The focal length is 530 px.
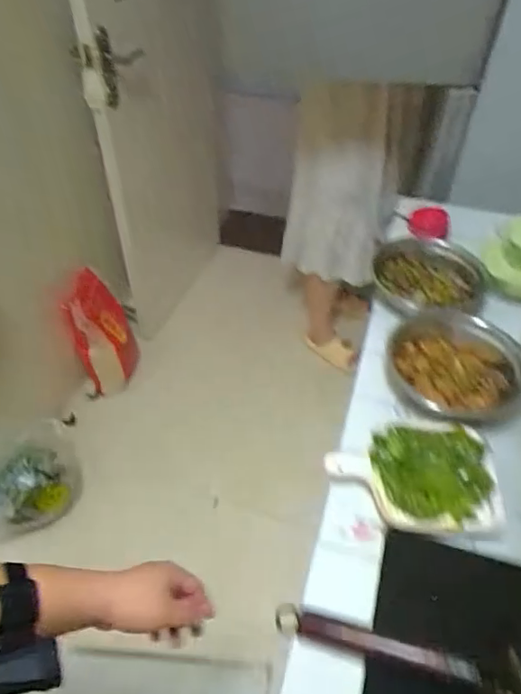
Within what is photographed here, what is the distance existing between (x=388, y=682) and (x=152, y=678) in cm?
88.8

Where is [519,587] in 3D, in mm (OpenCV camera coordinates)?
(282, 261, 581)

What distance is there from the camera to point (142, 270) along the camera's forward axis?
229.8 centimetres

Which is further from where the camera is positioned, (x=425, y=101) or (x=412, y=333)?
(x=425, y=101)

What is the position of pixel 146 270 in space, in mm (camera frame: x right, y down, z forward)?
(-490, -328, 2299)

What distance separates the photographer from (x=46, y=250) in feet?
3.640

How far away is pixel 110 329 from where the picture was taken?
5.284ft

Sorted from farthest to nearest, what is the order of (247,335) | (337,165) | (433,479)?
(247,335) → (337,165) → (433,479)

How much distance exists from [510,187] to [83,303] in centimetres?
137.2

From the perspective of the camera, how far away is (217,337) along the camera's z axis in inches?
85.28

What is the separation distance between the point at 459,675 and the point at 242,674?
85.3 centimetres

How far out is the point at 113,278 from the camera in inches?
69.83

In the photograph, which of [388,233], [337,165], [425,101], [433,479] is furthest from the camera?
[337,165]

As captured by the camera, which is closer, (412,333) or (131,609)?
(131,609)

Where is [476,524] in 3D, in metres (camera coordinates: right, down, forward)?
(0.261, 0.214, 0.646)

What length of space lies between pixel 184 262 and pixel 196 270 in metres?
0.067

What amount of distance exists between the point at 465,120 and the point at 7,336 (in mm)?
1188

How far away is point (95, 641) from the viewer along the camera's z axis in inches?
49.21

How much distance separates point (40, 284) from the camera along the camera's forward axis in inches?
44.98

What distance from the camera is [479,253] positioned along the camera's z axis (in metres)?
0.975

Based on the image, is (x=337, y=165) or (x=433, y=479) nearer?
(x=433, y=479)

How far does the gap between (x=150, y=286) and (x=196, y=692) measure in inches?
61.24

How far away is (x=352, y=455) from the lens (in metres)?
0.700
